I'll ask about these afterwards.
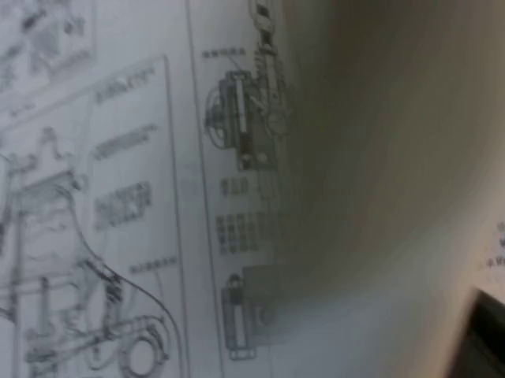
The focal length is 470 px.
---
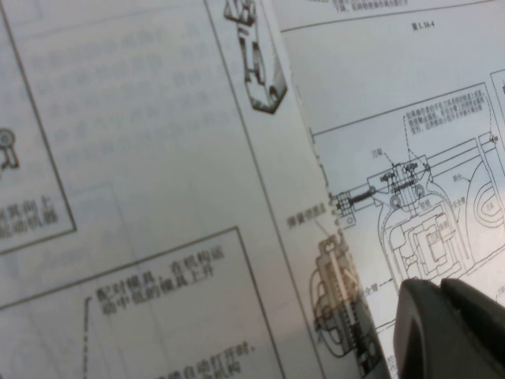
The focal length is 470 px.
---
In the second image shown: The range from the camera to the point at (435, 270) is 16.8 cm.
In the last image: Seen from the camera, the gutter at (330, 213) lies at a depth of 11.7 cm.
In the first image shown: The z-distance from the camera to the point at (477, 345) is 8.2 cm.
